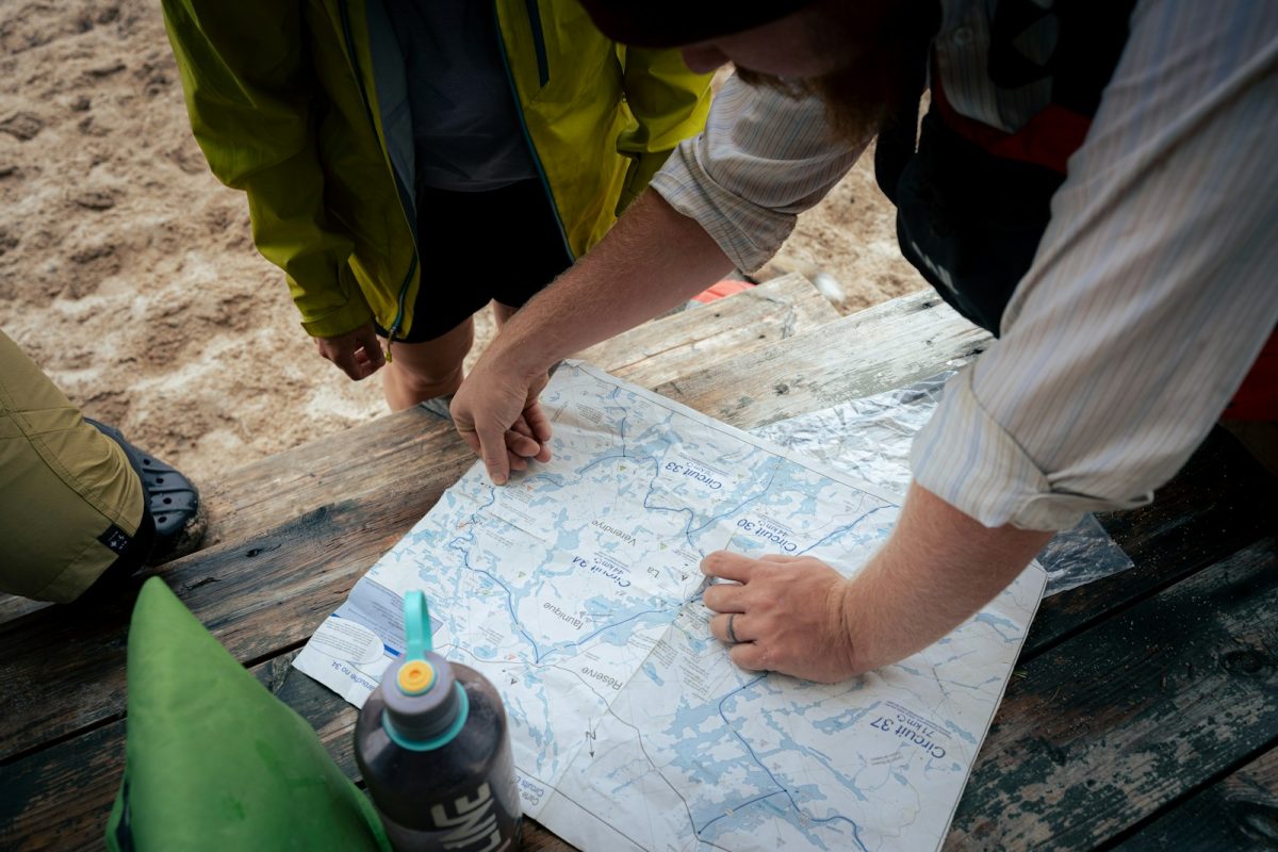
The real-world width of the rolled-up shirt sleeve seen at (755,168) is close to 13cm.
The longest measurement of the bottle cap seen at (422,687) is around 8cm.
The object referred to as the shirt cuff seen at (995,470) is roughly 13cm long.
